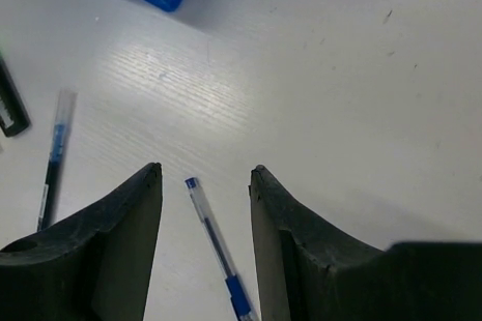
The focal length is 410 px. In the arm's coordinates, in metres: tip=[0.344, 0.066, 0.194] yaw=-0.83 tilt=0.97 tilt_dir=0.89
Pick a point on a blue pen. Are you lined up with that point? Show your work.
Blue pen: pixel (224, 262)
Where the gripper would land, going straight down: (262, 163)
Gap right in the picture ≈ -0.031 m
Gap up in the picture ≈ -0.080 m
Picture right, in the arm's axes = (cos(yaw), sin(yaw)) = (cos(-0.83), sin(-0.83)) = (0.675, -0.738)
Picture up, in the arm's axes = (-sin(yaw), cos(yaw)) = (0.738, 0.675)
Move = gap right × picture right + gap up × picture up = -0.031 × (0.675, -0.738) + (-0.080) × (0.738, 0.675) = (-0.080, -0.031) m
New position = tip + move = (0.344, 0.066) + (-0.080, -0.031) = (0.264, 0.035) m
Distance to move = √((-0.080)² + (-0.031)²) = 0.086 m
Lined up (within 0.02 m)? 0.086 ≥ 0.02, so no
